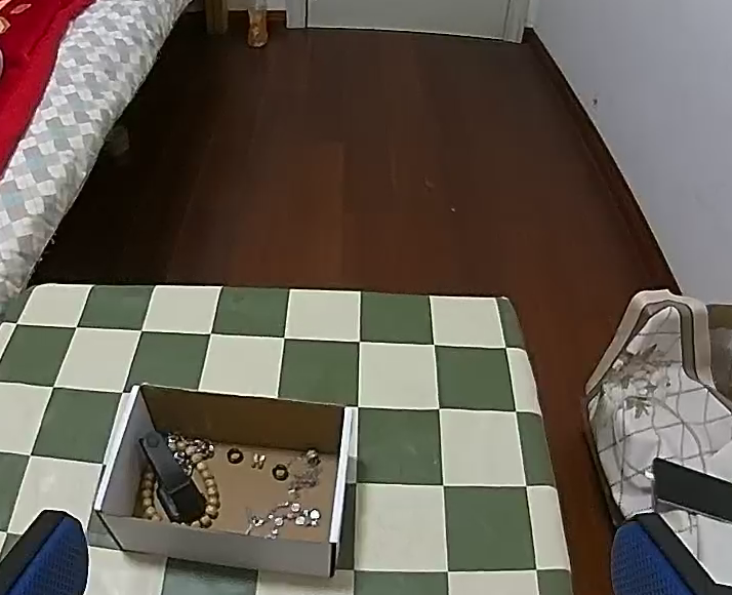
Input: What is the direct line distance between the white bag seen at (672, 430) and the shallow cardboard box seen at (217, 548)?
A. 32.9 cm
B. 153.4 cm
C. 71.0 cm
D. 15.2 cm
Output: C
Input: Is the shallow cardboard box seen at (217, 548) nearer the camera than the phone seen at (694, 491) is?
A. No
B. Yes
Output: B
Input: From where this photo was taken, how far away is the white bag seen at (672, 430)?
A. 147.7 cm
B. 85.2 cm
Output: B
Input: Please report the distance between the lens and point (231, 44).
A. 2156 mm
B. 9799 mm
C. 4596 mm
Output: A
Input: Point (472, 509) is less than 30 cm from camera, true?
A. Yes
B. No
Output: B
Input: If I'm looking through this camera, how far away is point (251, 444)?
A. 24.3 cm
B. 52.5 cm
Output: B
